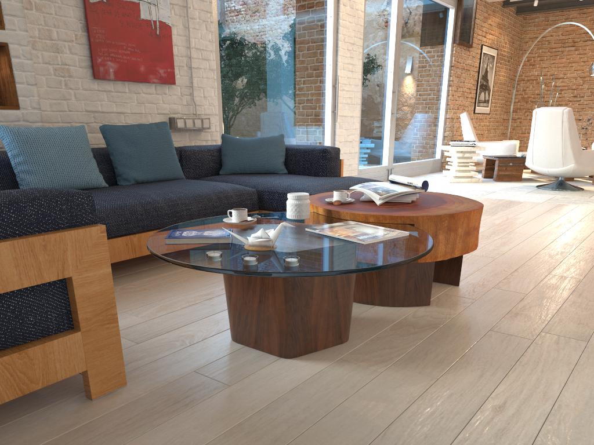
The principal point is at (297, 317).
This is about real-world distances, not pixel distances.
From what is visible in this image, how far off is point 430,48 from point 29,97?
670 centimetres

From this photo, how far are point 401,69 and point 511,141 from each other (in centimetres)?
277

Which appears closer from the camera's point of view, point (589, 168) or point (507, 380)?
point (507, 380)

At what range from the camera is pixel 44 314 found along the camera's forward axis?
1.42m

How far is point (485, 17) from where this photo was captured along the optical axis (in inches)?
360

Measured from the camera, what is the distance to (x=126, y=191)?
304 cm

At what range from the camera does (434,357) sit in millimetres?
1876

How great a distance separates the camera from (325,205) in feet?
7.94

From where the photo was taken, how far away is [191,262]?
156 cm

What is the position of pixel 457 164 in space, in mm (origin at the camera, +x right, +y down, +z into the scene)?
(2345, -2230, 7393)

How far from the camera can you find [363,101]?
6.75 metres

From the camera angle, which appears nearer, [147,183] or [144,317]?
[144,317]

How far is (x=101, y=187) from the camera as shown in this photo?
10.5 ft

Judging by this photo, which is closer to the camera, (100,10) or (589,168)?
(100,10)

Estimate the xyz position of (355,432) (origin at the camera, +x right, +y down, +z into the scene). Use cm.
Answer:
(17, 33, 142)

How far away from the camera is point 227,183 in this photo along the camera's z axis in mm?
3462

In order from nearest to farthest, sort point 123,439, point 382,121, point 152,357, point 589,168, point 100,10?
point 123,439 → point 152,357 → point 100,10 → point 589,168 → point 382,121

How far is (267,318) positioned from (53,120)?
8.77 feet

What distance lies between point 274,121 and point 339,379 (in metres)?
4.41

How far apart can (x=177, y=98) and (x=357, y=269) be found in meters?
3.48

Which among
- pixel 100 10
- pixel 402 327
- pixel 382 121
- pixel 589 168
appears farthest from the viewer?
pixel 382 121

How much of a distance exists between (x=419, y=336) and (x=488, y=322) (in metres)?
0.37

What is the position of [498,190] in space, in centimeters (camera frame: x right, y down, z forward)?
(259, -162, 651)
